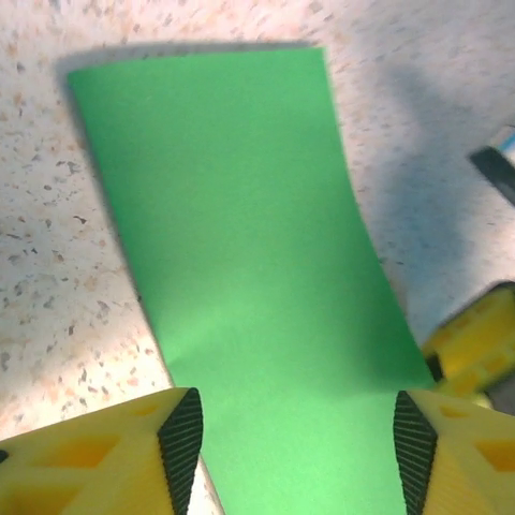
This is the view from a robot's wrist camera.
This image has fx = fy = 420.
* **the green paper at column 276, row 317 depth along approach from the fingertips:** 6.6 cm.
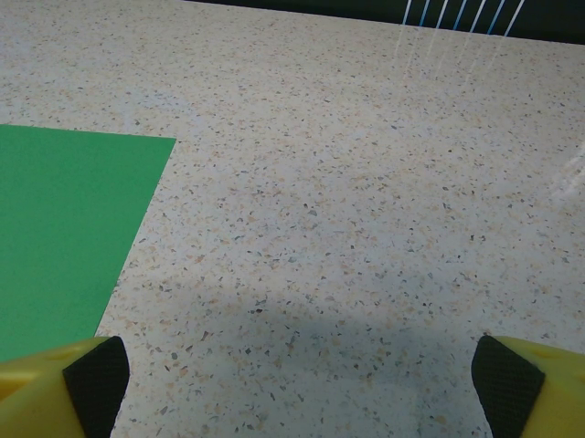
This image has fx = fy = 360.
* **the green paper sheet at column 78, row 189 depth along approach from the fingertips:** 13.7 cm.
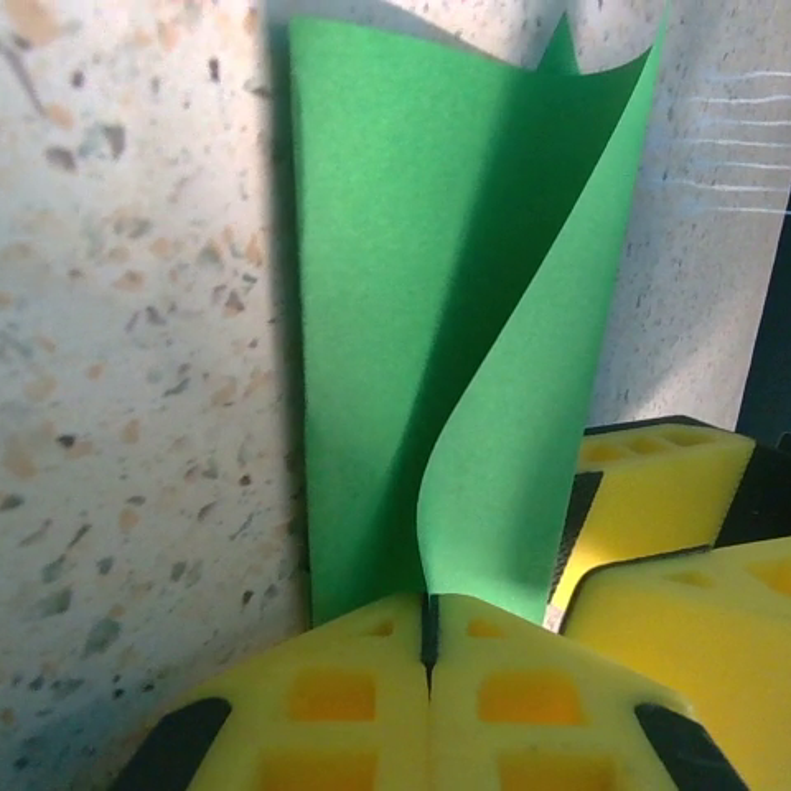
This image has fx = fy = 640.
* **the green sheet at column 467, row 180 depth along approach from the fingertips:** 1.8 cm.
